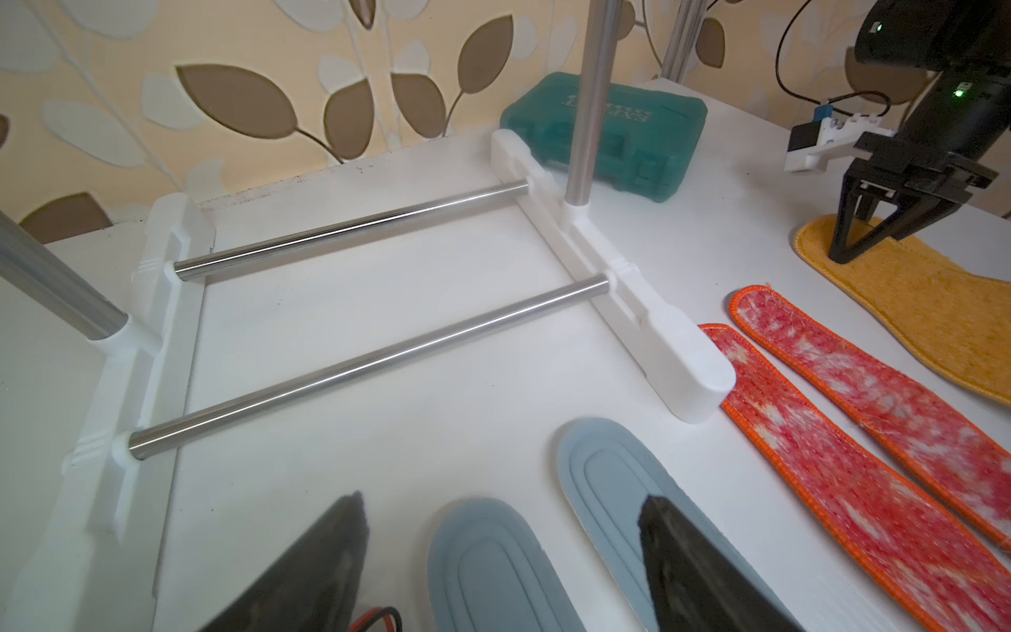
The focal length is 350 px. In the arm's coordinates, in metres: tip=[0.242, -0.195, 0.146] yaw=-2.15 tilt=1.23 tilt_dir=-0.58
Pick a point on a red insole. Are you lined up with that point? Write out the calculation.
Red insole: pixel (903, 538)
Spot straight below the gripper: (501, 592)
Error right in the image ≈ 0.238 m
Error up in the image ≈ 0.023 m
Image right, in the arm's axes = (cos(yaw), sin(yaw)) = (cos(-2.15), sin(-2.15)) = (-0.547, -0.837)
Image up, in the arm's axes = (-sin(yaw), cos(yaw)) = (0.837, -0.547)
Move = error right × image right + error up × image up = 0.238 × (-0.547, -0.837) + 0.023 × (0.837, -0.547) = (-0.111, -0.212) m
Target = tip + move = (0.242, -0.195) + (-0.111, -0.212) = (0.131, -0.407) m
Distance to move = √((-0.111)² + (-0.212)²) = 0.239 m
Lined up (within 0.02 m)? 0.239 ≥ 0.02, so no
